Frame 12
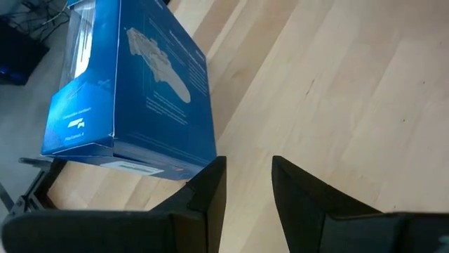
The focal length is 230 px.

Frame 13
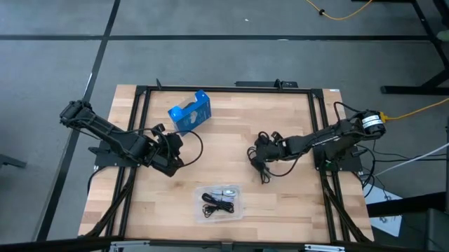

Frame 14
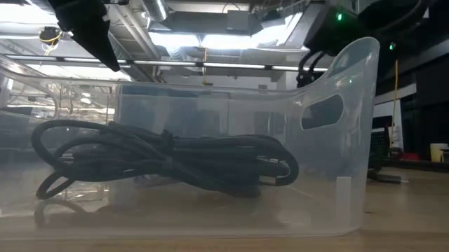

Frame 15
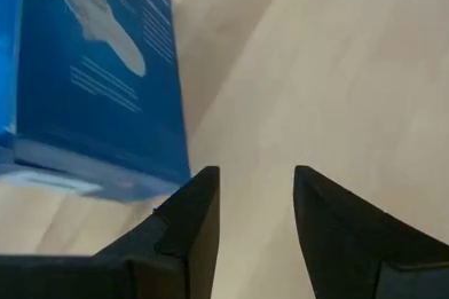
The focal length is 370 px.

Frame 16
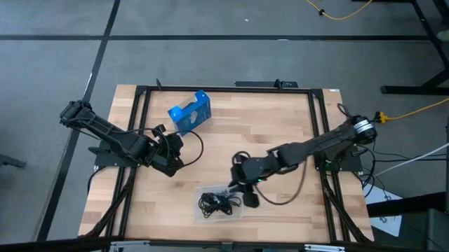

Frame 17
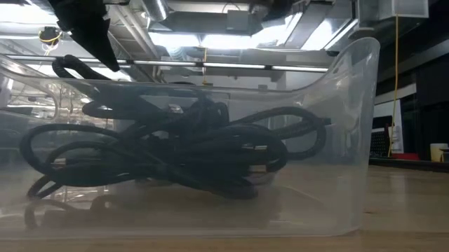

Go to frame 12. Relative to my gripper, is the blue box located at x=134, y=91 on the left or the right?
left
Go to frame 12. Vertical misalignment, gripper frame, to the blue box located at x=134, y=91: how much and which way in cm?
up by 2.2 cm
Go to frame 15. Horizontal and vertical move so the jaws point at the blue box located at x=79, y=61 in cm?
left by 8.5 cm, then up by 1.9 cm
